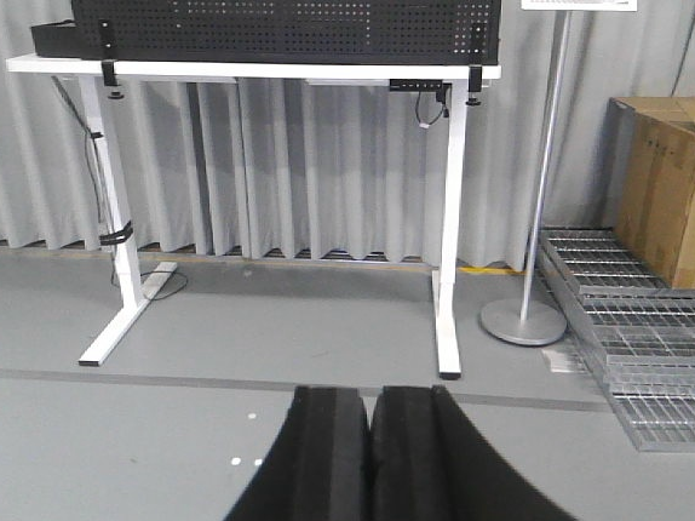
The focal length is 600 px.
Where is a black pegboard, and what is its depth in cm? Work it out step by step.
Position in the image: (251, 30)
Endpoints: (81, 32), (498, 32)
Size in pixels = 498 − 81 = 417 px
True size ≈ 97.6 cm
Depth = focal length × true size / size in pixels = 600 × 97.6 / 417 = 140.4 cm
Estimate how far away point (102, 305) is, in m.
2.08
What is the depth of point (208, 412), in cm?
157.5
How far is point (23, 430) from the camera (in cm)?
150.3
